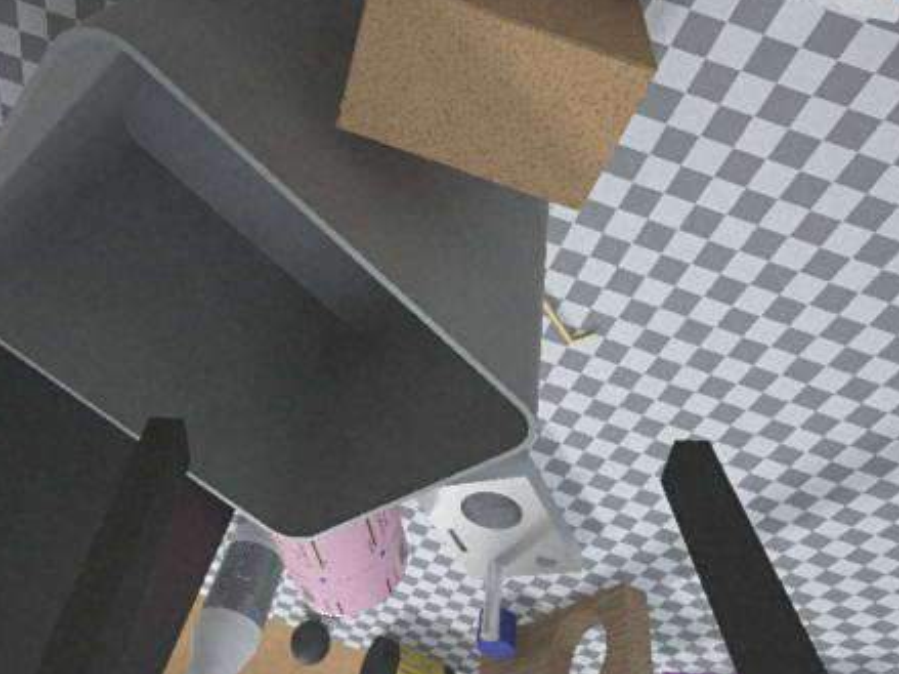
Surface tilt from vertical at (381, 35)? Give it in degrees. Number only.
90
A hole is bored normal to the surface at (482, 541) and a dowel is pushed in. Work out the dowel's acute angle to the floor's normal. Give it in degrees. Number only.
0
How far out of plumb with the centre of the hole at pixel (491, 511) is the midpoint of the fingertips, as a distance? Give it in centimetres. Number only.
23.5
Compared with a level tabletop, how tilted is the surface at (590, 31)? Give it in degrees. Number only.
90
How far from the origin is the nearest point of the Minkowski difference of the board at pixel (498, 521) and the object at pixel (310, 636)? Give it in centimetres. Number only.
17.4
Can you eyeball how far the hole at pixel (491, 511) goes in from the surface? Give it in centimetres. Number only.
1.5
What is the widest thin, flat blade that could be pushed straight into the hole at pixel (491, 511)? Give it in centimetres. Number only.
3.7
